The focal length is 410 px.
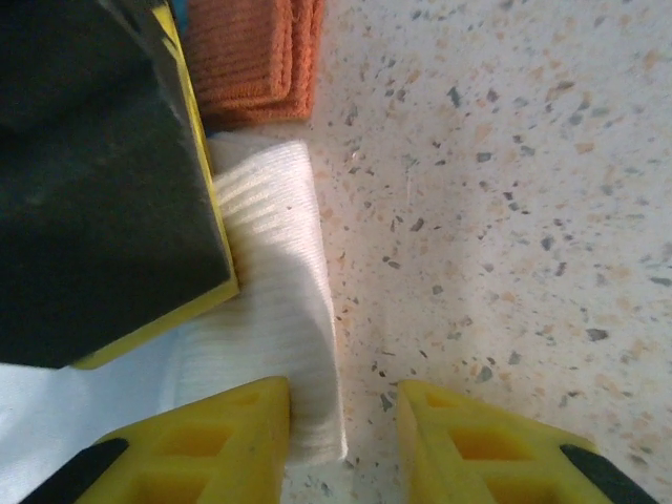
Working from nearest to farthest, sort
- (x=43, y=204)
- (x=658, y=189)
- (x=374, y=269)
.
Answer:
(x=43, y=204)
(x=658, y=189)
(x=374, y=269)

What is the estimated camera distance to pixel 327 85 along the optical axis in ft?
0.399

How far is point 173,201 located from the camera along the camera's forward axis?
0.184ft

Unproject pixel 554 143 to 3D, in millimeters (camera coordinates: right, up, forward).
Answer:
(50, 25, 92)

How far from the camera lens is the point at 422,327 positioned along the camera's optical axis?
101mm

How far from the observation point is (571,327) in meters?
0.087

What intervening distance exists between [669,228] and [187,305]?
95 mm

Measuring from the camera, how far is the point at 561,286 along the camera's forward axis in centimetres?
8.9

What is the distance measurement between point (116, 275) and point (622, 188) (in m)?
0.099

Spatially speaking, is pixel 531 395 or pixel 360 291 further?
pixel 360 291

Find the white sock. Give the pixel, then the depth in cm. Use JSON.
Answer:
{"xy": [284, 315], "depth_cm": 10.1}

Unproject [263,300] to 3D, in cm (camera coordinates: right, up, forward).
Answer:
(-1.8, -1.2, 10.2)

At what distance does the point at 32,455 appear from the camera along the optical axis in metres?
0.162

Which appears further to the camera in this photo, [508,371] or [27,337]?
[508,371]

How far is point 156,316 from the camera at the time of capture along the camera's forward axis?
0.236ft

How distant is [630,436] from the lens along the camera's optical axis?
8.1 centimetres

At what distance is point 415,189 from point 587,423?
65 millimetres

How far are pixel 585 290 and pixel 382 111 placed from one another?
67mm
